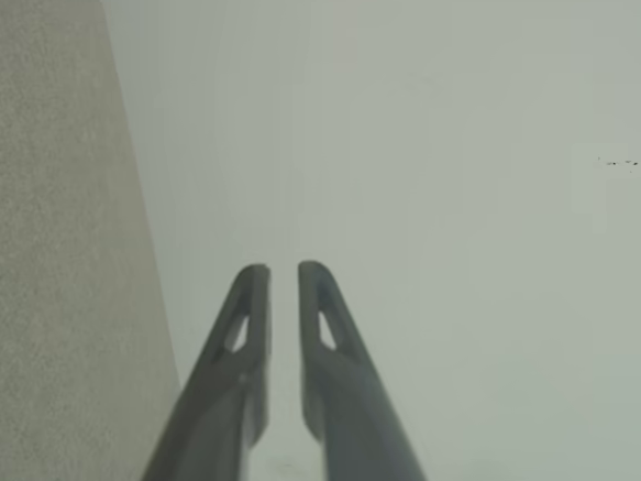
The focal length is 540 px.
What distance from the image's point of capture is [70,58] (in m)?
0.283

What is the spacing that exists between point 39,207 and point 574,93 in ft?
1.772

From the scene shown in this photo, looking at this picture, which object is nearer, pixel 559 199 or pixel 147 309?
pixel 147 309

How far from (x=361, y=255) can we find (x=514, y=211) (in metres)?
0.194

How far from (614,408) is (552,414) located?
0.092 meters

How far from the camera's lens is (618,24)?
21.21 inches

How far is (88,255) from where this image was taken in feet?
0.990

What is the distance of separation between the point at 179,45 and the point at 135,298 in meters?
0.291

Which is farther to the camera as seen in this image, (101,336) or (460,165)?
(460,165)

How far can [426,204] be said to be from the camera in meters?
0.655

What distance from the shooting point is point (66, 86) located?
0.909 feet

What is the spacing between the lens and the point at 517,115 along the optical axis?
594 millimetres

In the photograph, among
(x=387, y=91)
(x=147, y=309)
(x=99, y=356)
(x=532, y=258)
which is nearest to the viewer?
(x=99, y=356)

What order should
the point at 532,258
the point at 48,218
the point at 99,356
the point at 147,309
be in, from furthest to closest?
the point at 532,258 → the point at 147,309 → the point at 99,356 → the point at 48,218

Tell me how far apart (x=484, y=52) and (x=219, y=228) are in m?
0.360

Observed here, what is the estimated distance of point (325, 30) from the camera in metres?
0.541

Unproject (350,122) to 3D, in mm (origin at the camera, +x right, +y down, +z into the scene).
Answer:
(32, -129, 595)

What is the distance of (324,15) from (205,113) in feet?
0.536

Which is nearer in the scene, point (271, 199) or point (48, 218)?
point (48, 218)

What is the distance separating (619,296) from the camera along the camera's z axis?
28.73 inches

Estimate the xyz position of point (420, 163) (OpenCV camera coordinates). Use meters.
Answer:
(0.115, -0.088, 0.625)

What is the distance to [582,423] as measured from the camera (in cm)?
87.5

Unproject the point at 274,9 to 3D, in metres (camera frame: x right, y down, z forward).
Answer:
(-0.046, -0.227, 0.529)
